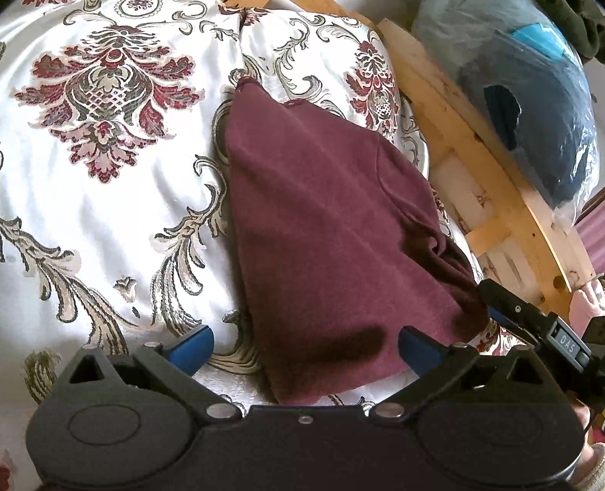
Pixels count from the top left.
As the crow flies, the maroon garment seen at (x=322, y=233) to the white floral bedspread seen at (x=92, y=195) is 0.147m.
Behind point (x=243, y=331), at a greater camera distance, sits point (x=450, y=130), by 0.263m.
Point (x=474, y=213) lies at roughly 0.442m from the camera.
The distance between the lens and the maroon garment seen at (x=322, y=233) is 0.172m.
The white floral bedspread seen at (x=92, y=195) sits 0.140m from the camera.
